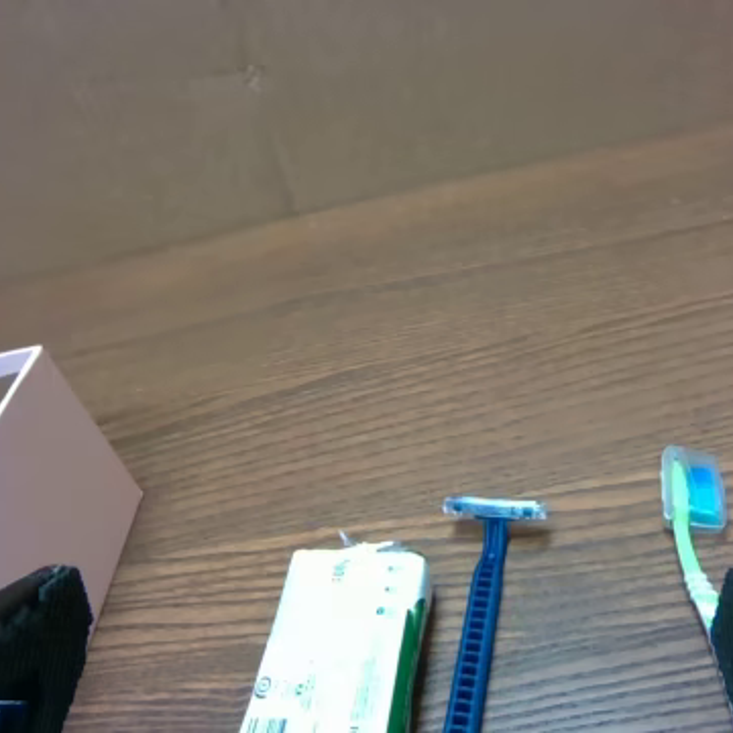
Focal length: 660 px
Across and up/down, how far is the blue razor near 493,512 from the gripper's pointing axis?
right: 4.3 centimeters, down: 10.5 centimeters

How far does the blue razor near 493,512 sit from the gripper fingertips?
19.8 centimeters

